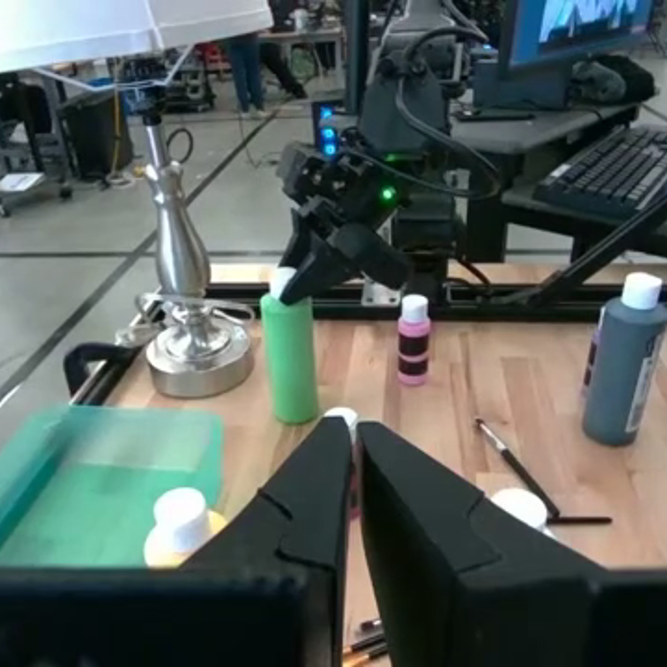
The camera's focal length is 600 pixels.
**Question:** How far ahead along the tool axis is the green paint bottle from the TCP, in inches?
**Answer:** ~14.8 inches

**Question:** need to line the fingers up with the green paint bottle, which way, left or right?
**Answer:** left

